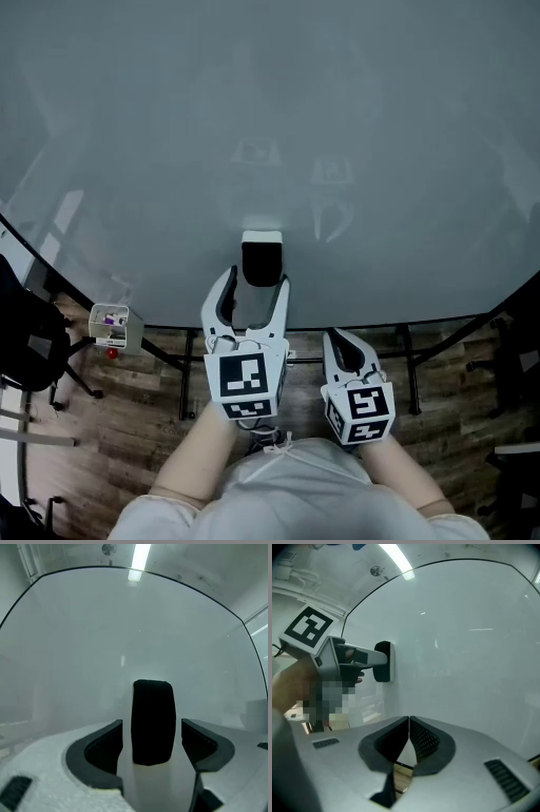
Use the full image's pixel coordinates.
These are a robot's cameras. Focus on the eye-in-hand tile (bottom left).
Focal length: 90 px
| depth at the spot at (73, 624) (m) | 0.151 |
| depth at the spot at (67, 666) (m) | 0.137 |
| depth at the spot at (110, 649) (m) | 0.150 |
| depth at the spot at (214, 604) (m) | 0.269 |
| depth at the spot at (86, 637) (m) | 0.148 |
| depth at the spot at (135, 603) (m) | 0.181 |
